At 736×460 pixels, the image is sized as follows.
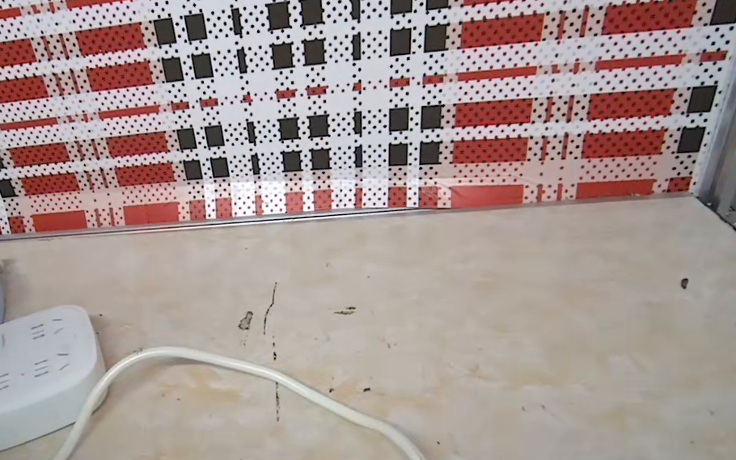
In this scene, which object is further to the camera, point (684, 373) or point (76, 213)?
point (76, 213)

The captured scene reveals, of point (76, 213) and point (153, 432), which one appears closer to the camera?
point (153, 432)

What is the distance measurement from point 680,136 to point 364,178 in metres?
0.282

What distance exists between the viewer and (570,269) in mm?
458

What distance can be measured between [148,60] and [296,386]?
0.354 m

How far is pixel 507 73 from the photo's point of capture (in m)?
0.553

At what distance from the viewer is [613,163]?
1.924 ft

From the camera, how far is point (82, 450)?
296 millimetres

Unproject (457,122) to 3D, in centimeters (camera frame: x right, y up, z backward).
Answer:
(7.8, 9.5, -57.1)

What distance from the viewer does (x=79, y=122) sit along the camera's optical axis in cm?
53.9

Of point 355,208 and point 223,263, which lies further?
point 355,208

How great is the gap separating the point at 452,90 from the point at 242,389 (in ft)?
1.129

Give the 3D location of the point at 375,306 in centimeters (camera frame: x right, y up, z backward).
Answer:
(0.2, -5.5, -41.9)

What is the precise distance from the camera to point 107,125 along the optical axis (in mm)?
544

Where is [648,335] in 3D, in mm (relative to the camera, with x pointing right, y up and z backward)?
(171, -66, -391)

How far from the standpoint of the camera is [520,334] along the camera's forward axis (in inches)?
15.37

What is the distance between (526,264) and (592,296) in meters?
0.054

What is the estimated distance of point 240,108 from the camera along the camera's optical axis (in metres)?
0.552

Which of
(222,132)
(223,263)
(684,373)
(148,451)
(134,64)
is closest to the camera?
(148,451)

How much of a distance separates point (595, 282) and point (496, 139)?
0.607 ft

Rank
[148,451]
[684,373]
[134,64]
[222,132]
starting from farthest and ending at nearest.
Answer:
1. [222,132]
2. [134,64]
3. [684,373]
4. [148,451]

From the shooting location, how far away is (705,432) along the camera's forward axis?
32.3cm

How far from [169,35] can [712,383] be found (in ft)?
1.598
